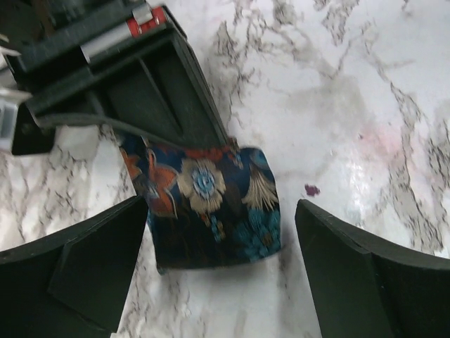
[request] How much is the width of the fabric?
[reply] 5.9 cm, roughly.
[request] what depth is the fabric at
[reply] 12.3 cm from the camera.
